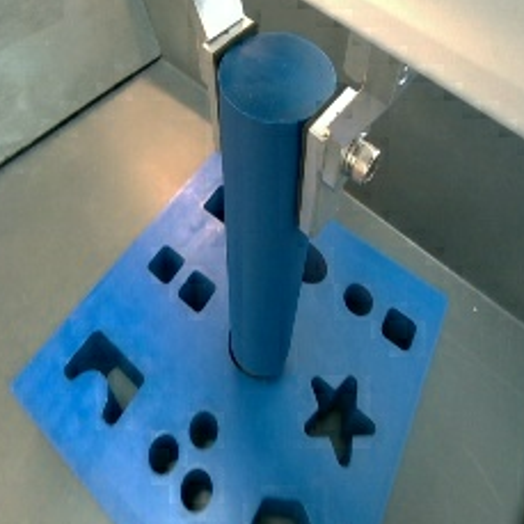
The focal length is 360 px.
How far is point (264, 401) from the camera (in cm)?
23.4
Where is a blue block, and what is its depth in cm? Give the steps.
Position in the image: (195, 429)
Opposite edges: (95, 291), (390, 484)
Apparent span = √((390 - 95)² + (484 - 291)²) = 353 px
Actual span ≈ 22.5 cm
Distance = focal length · actual span / apparent span = 360 · 22.5 / 353 = 22.9 cm
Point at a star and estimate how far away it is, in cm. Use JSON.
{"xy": [337, 417], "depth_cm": 27.5}
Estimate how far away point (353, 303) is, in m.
0.291
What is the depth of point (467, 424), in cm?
28.1
